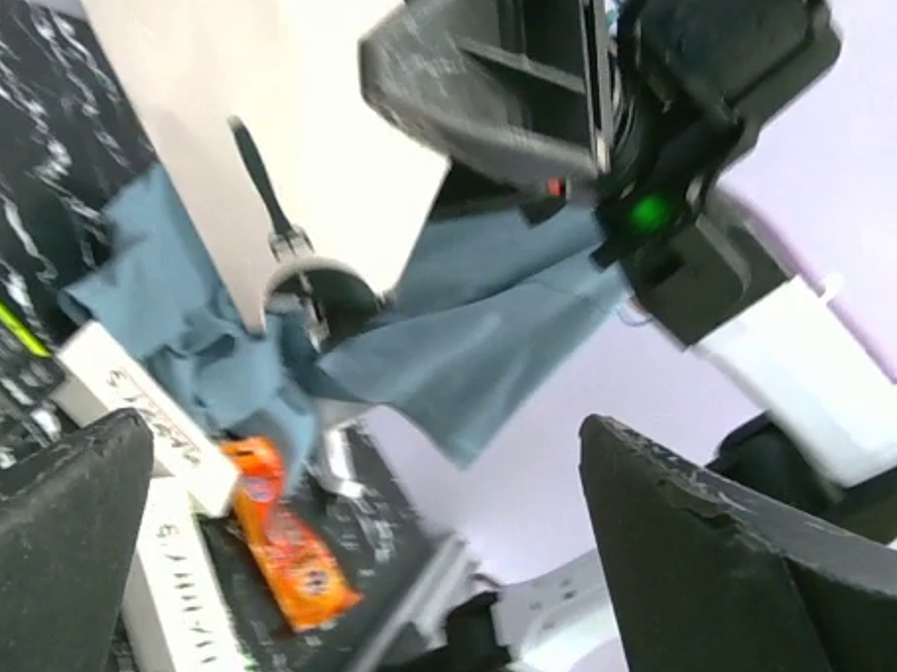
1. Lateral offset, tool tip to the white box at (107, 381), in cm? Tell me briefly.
It comes to 19.5 centimeters to the left.
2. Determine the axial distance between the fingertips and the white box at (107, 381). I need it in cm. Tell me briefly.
Roughly 24.5 centimeters.
